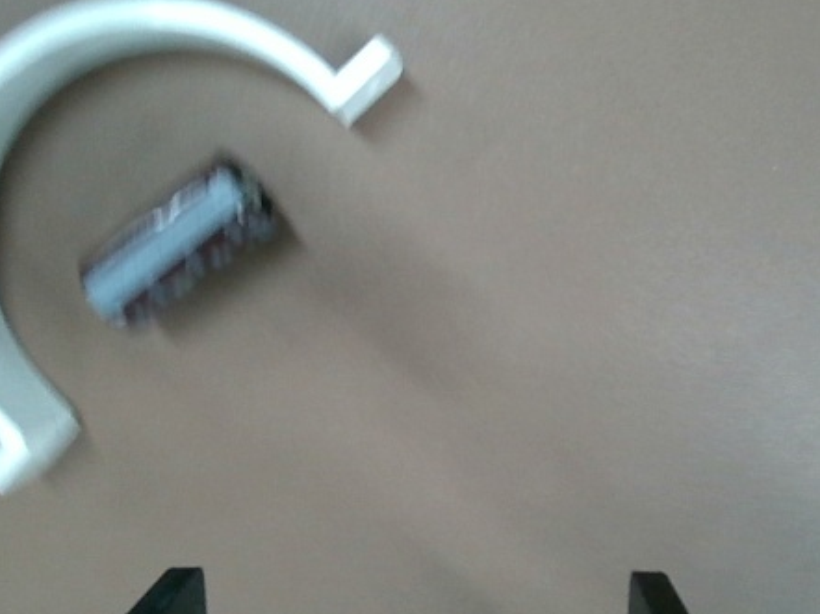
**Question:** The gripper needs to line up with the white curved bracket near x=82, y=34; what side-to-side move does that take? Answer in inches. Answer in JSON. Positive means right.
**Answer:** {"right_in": -4.2}

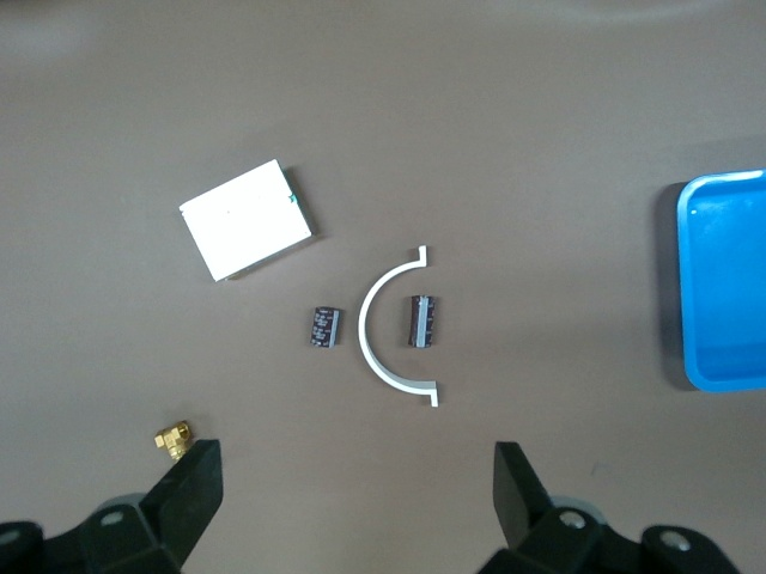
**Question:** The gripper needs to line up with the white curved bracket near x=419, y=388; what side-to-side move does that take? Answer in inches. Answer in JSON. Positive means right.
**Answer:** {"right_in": 2.0}

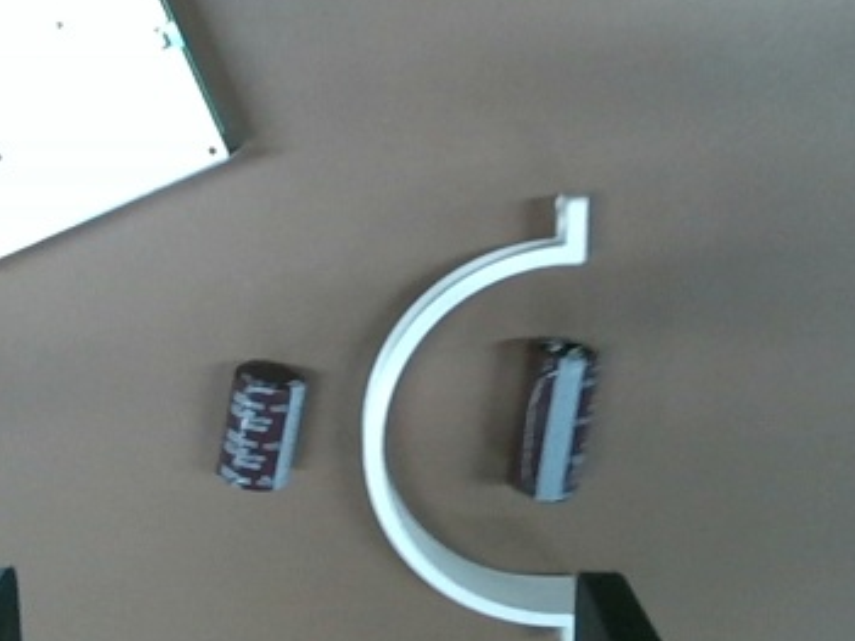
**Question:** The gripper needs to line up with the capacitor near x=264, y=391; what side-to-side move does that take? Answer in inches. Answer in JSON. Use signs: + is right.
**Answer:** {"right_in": -1.0}

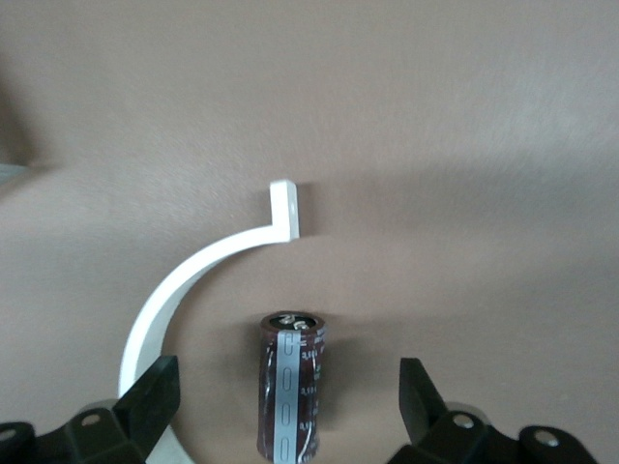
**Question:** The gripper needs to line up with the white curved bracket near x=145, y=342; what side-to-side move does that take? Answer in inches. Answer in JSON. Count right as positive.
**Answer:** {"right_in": -2.5}

